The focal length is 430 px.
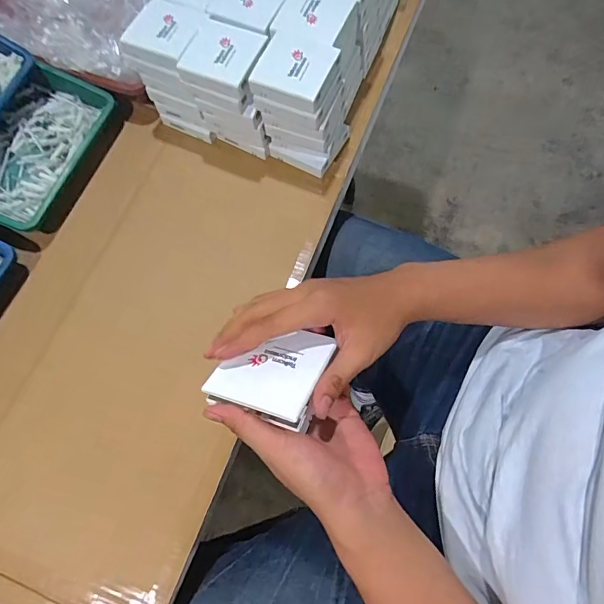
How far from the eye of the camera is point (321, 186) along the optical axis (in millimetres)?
617

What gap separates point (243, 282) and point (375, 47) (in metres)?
0.408

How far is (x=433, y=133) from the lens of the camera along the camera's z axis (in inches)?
63.22

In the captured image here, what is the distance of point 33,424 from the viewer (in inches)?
20.75

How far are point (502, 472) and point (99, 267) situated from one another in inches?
21.26

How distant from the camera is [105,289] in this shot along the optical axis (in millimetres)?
597

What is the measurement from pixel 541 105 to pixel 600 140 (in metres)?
0.249

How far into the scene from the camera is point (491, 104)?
5.039 feet

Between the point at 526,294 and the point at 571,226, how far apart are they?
1.230m

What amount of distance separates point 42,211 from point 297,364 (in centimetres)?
46.7

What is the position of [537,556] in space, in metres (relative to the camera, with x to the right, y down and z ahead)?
(0.156, 0.169, 0.275)

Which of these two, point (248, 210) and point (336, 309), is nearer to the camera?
point (336, 309)

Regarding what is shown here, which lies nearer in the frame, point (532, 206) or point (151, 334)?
point (151, 334)

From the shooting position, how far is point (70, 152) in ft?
2.057

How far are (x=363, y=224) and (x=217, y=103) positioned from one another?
0.816 ft

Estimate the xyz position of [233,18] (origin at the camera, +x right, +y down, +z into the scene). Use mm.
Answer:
(-84, -354, 554)

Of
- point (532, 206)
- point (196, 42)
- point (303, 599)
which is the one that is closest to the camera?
point (303, 599)

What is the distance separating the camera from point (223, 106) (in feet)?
1.835

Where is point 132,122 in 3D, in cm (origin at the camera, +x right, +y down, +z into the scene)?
(-25.4, -26.9, 66.6)

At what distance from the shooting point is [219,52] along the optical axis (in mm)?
534

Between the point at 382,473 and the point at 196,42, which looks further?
the point at 196,42

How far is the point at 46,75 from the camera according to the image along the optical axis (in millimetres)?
635

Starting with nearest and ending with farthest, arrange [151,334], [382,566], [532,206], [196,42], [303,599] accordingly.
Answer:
[382,566]
[303,599]
[196,42]
[151,334]
[532,206]
